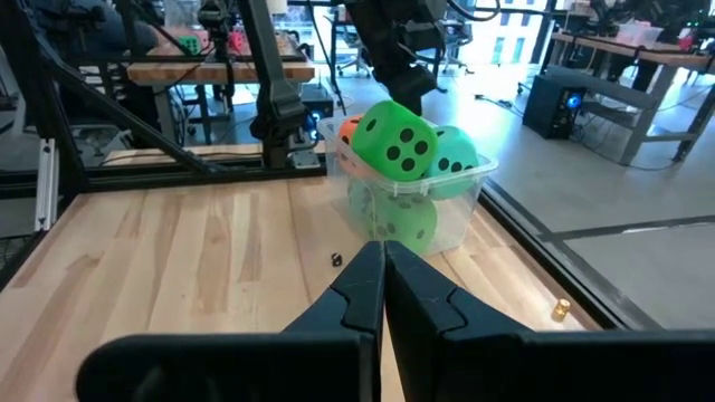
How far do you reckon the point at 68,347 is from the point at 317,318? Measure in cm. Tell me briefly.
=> Taking depth into account, the point at 68,347 and the point at 317,318 are 47 centimeters apart.
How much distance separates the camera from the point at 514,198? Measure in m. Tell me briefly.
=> In camera coordinates, the point at 514,198 has a depth of 2.38 meters.
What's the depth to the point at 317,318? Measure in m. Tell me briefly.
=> The camera sees the point at 317,318 at a depth of 0.06 meters.
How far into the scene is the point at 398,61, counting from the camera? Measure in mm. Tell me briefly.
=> The range from the camera to the point at 398,61 is 518 millimeters.
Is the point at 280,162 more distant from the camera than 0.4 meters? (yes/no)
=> yes
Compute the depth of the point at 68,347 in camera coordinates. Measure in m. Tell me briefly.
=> The point at 68,347 has a depth from the camera of 0.39 meters.
